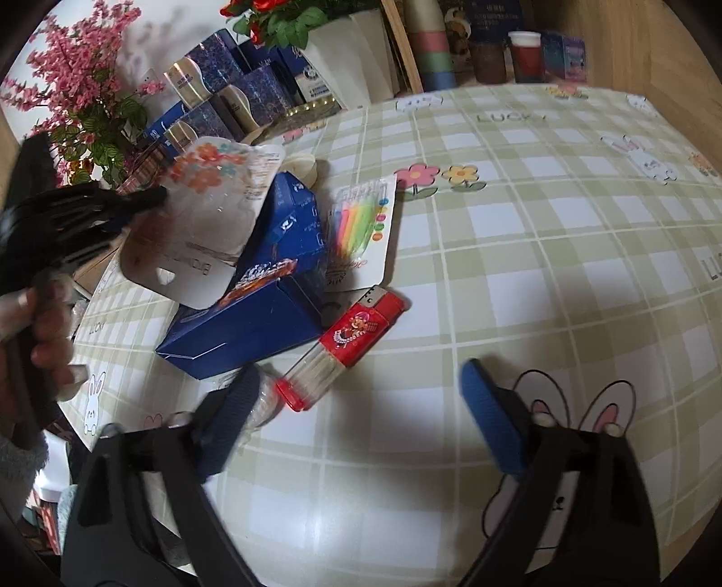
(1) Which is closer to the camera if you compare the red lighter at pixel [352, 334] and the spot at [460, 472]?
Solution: spot at [460, 472]
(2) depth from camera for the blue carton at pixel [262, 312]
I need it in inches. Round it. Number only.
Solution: 6
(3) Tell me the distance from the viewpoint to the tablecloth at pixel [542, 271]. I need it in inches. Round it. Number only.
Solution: 5
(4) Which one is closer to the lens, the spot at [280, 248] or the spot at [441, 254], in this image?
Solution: spot at [441, 254]
